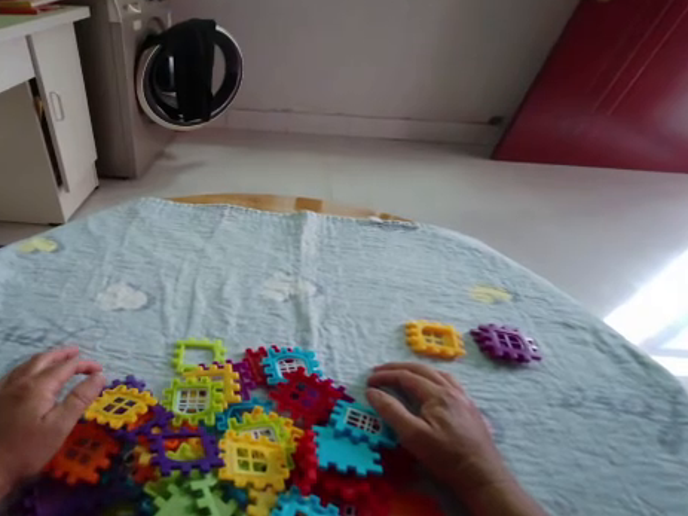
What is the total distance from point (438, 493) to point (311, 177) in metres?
1.622

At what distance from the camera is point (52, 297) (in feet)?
1.611

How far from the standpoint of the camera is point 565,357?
2.029 feet

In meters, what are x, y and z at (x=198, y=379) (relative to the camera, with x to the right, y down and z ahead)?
(-0.137, 0.150, 0.433)

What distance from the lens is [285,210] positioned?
764 mm

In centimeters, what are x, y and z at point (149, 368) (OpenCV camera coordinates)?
(-19.4, 14.8, 45.2)

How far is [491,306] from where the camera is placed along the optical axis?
67.2 cm

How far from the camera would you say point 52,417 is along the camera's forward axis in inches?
12.75

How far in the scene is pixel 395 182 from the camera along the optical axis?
198.7 cm

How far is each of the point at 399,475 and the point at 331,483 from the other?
2.41 inches

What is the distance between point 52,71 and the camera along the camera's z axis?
94.6cm

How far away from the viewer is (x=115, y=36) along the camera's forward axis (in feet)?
3.845

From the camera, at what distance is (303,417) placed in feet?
1.460

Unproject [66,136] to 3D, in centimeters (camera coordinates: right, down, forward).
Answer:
(-75.0, -44.0, 108.7)
